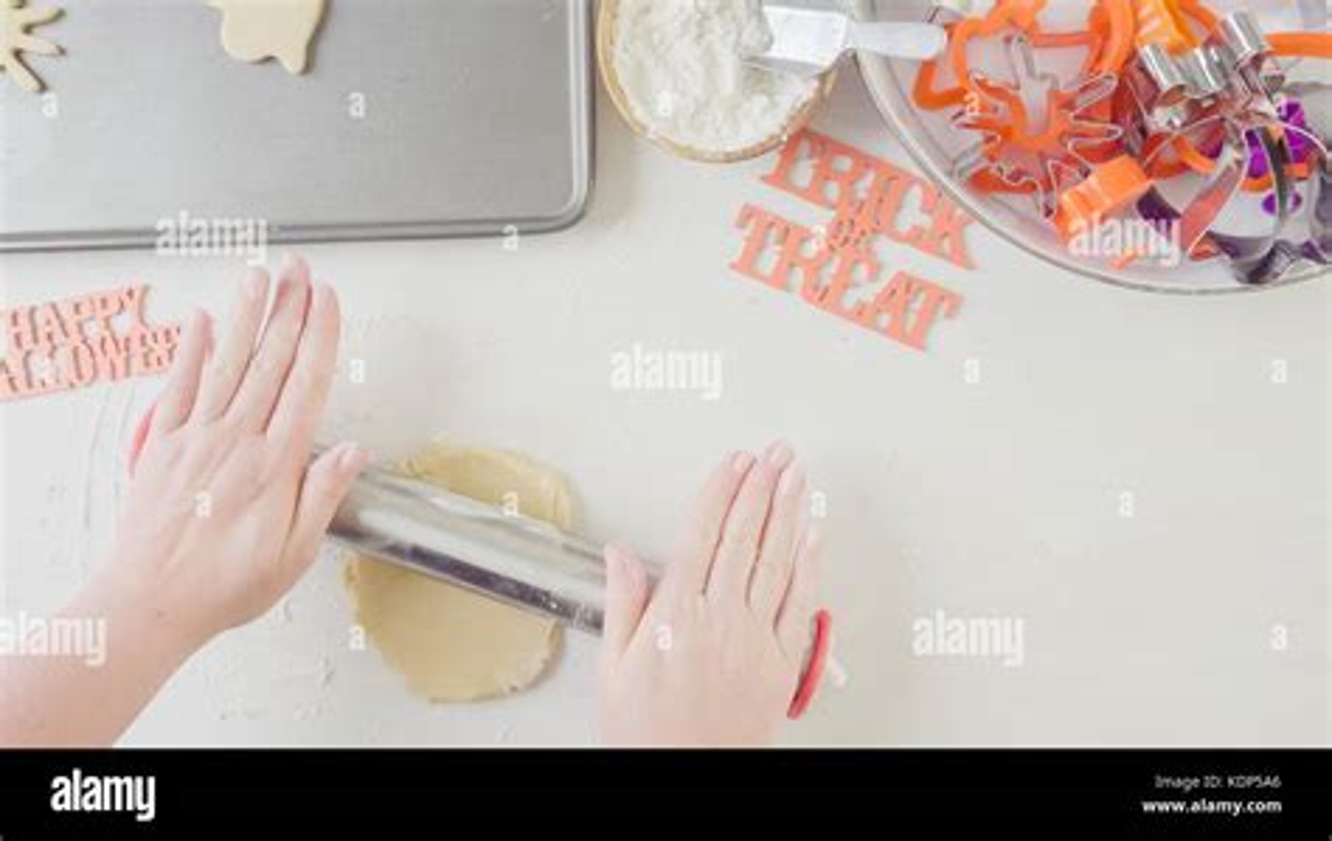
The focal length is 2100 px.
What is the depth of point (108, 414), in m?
1.040
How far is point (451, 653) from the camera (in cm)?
103.3
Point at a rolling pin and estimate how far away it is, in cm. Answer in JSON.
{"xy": [493, 555], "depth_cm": 99.8}
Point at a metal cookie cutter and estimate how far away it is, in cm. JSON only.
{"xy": [1204, 74], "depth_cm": 97.8}
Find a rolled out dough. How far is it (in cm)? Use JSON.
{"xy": [453, 614], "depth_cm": 103.5}
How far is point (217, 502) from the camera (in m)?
0.986
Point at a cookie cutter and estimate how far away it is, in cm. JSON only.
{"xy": [1032, 144], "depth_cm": 101.2}
